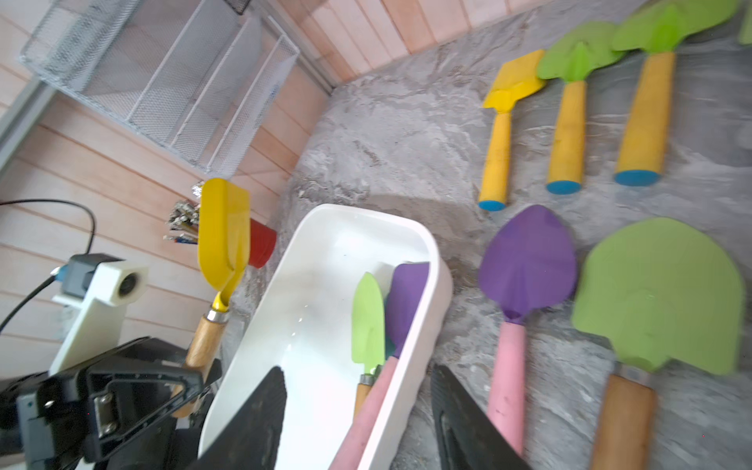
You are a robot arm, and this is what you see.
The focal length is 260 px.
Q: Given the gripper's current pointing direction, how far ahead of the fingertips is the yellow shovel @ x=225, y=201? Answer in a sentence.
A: The remaining forward travel before the fingers are even with the yellow shovel @ x=225, y=201 is 5.4 inches.
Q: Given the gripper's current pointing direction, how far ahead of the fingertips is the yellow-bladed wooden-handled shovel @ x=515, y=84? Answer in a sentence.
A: The remaining forward travel before the fingers are even with the yellow-bladed wooden-handled shovel @ x=515, y=84 is 10.6 inches.
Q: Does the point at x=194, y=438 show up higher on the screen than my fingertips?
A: No.
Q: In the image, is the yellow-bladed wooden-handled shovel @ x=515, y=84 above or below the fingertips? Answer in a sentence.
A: In the image, the yellow-bladed wooden-handled shovel @ x=515, y=84 is above the fingertips.
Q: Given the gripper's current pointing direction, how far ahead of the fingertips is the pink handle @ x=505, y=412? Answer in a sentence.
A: The remaining forward travel before the fingers are even with the pink handle @ x=505, y=412 is 2.1 inches.
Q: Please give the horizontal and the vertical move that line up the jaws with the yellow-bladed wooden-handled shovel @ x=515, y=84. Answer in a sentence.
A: The horizontal and vertical correction to target the yellow-bladed wooden-handled shovel @ x=515, y=84 is 6.7 inches right and 3.7 inches up.
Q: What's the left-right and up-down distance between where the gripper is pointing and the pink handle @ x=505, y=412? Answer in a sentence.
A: The alignment correction needed for the pink handle @ x=505, y=412 in the gripper's own frame is 4.1 inches right and 4.1 inches down.
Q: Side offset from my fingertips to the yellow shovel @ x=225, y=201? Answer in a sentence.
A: Measured left/right from the fingertips, the yellow shovel @ x=225, y=201 sits 4.4 inches left.
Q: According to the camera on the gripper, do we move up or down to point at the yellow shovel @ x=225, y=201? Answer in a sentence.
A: To face the yellow shovel @ x=225, y=201 head-on, the arm should shift in its camera frame up.
